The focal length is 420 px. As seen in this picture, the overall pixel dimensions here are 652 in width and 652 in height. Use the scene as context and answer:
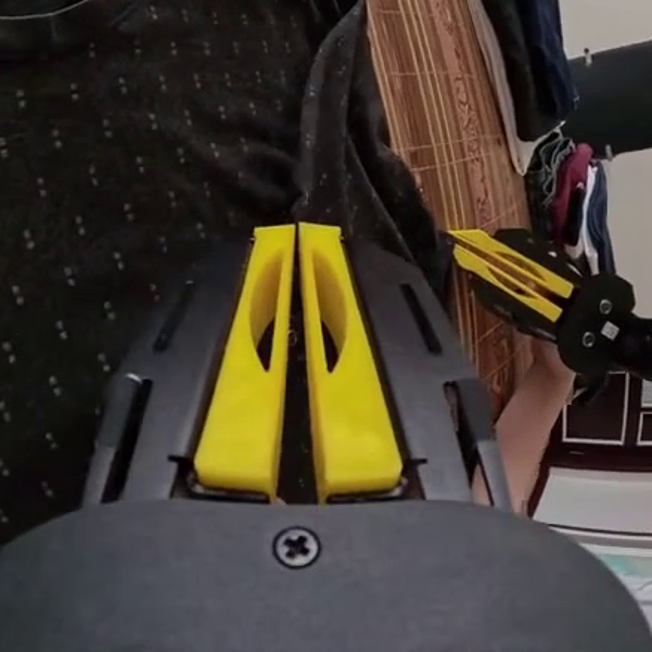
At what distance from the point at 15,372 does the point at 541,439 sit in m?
0.558

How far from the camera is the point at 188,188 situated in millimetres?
188

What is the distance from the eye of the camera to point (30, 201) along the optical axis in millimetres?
134

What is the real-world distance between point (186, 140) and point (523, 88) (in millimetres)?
466

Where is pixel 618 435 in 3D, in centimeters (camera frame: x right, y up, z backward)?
(226.6, -96.9, -285.3)

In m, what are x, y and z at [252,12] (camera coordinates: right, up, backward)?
(-0.043, 0.185, -0.201)

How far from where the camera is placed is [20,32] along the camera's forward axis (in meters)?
0.109

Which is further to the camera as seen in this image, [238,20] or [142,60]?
[238,20]

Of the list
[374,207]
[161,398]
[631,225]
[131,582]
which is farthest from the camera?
[631,225]

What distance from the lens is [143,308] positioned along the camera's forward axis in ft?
0.583

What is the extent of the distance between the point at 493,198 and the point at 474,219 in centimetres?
5.7

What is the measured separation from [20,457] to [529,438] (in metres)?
0.532

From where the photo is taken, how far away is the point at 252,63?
8.20 inches

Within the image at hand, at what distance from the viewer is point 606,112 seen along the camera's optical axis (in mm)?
1506

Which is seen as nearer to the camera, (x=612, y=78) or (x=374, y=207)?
(x=374, y=207)

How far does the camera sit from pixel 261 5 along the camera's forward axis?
0.670 ft

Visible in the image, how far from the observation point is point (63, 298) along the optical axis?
15.0 centimetres

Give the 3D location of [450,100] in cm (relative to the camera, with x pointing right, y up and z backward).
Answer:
(13.2, 22.2, -37.5)

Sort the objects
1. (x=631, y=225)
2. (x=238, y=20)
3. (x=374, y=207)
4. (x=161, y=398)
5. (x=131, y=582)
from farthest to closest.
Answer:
1. (x=631, y=225)
2. (x=374, y=207)
3. (x=238, y=20)
4. (x=161, y=398)
5. (x=131, y=582)

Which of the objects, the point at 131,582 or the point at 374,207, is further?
the point at 374,207

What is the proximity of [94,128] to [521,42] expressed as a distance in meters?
0.514

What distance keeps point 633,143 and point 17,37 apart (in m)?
2.240

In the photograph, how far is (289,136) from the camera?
23.3cm
